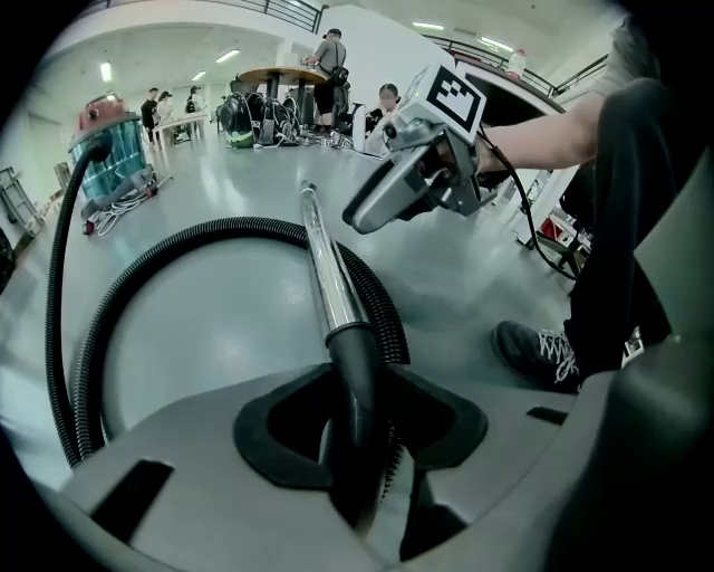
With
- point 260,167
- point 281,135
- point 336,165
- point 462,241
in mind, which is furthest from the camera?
point 281,135

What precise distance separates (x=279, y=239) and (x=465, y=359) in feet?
1.248

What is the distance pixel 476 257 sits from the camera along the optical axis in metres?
0.441

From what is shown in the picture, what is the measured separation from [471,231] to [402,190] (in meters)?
0.613

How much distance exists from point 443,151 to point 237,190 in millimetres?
590

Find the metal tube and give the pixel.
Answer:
(322, 269)

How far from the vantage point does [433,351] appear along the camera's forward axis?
0.728 ft

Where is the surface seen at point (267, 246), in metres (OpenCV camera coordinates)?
(-0.169, -0.068, 0.293)

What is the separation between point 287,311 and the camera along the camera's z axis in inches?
8.76

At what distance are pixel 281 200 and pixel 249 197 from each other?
0.106 meters

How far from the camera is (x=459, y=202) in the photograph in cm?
16.5

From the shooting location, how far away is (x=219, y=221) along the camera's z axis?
0.899ft

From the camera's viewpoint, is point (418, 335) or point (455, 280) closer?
point (418, 335)

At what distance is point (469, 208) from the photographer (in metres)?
0.169

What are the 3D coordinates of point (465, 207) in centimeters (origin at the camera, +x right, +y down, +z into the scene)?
(12.7, -8.8, 16.8)

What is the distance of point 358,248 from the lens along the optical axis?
34.2 centimetres

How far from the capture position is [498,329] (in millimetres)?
248
